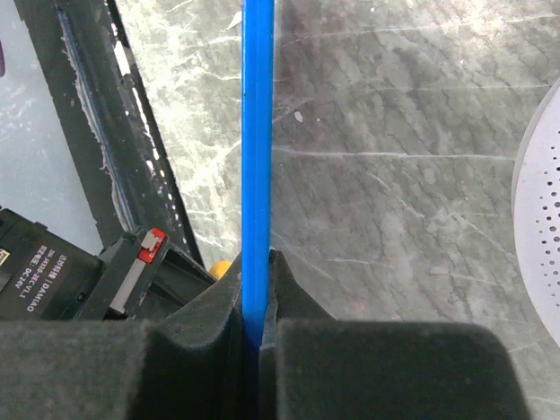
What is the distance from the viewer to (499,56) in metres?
0.213

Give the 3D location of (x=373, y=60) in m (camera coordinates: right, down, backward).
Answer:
(0.059, -0.095, -0.246)

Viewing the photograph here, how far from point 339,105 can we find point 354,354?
247 mm

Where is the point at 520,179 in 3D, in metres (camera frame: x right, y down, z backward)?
(0.101, -0.013, -0.162)

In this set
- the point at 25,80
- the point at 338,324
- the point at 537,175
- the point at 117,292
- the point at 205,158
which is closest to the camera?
the point at 338,324

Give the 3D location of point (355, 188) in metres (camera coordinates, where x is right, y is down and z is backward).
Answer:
(0.052, -0.015, -0.268)

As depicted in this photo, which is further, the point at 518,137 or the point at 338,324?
the point at 518,137

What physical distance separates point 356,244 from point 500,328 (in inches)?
4.00

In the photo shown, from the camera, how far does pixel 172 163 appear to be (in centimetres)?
34.6

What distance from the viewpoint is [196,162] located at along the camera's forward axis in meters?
0.333

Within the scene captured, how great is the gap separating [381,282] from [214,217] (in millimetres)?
148

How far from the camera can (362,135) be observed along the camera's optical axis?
25.8cm

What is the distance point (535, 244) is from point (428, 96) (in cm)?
11.0

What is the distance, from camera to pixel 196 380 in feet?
0.160

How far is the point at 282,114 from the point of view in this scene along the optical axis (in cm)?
28.5

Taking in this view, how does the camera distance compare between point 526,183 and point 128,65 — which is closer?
point 526,183

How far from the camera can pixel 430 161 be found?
24.1 centimetres

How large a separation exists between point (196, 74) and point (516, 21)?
0.223 metres

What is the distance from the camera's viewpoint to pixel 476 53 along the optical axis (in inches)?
8.60

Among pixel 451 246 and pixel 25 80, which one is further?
pixel 25 80

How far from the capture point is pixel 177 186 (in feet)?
1.153

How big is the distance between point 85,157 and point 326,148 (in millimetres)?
265

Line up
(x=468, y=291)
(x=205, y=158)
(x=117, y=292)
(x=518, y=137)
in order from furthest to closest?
(x=205, y=158) → (x=468, y=291) → (x=518, y=137) → (x=117, y=292)
